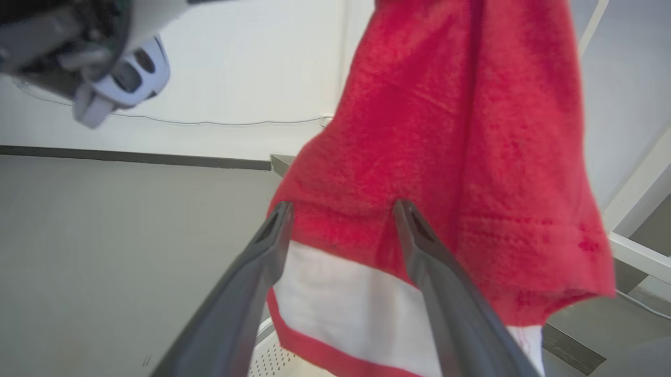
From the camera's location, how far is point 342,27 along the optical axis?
0.83 meters

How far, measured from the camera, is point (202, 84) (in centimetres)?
92.0

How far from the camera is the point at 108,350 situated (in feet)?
1.56

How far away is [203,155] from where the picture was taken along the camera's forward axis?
1.09m

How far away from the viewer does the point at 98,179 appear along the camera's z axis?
925 millimetres

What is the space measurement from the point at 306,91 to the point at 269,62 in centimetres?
16.1

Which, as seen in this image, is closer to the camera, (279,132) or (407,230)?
(407,230)

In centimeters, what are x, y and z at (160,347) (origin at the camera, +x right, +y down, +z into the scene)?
(-35.0, 32.4, 49.6)

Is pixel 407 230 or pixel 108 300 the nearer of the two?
pixel 407 230

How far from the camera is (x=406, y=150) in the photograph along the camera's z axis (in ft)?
0.35

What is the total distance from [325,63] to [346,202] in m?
0.89

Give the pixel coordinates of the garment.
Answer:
(445, 130)

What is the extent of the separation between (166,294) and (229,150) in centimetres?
63.0

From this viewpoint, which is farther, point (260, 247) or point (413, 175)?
point (413, 175)

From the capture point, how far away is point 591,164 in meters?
0.69

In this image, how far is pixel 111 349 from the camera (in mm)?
481

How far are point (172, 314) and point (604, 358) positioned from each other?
982 mm

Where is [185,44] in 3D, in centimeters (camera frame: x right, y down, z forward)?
(-50.4, -48.1, 84.5)
